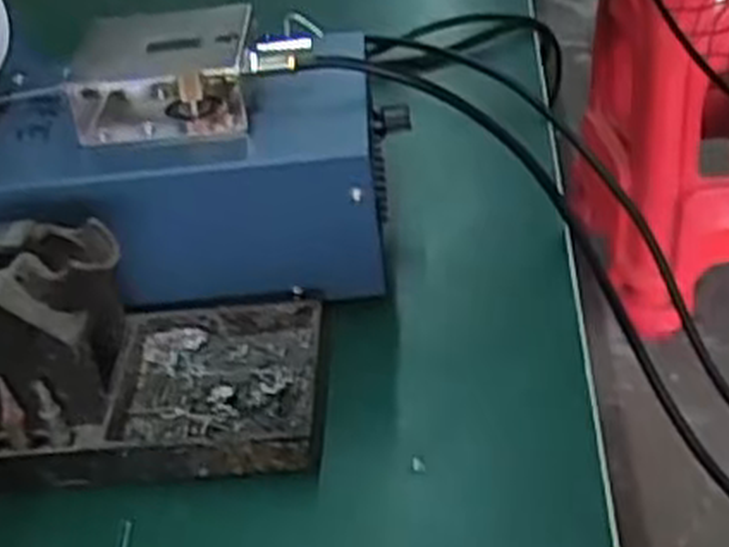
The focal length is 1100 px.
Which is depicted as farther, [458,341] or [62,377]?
[458,341]

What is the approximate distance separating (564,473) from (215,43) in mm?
206

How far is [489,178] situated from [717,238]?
1.107m

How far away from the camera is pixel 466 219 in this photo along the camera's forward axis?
474 mm

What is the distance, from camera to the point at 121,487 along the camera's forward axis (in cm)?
36.2

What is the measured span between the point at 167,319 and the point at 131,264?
0.026 m

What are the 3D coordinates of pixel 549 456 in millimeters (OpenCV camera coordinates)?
(61, 60, 359)

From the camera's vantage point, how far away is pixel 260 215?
0.409 meters

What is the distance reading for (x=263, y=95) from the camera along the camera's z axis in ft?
1.408

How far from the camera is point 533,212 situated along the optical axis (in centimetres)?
46.3

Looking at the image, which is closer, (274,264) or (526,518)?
(526,518)

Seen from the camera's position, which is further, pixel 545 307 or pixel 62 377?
pixel 545 307

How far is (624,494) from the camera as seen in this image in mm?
1323

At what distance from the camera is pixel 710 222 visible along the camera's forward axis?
1.490 m

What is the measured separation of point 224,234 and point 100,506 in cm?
11.1

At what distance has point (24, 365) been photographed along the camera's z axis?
35.4cm

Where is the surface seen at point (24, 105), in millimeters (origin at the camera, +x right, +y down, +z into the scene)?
(-136, -67, 448)

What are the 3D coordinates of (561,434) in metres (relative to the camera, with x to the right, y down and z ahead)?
(0.066, 0.054, 0.365)

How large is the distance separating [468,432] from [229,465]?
0.081 m

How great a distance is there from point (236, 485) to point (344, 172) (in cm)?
11.6

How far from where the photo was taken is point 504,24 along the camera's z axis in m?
0.644
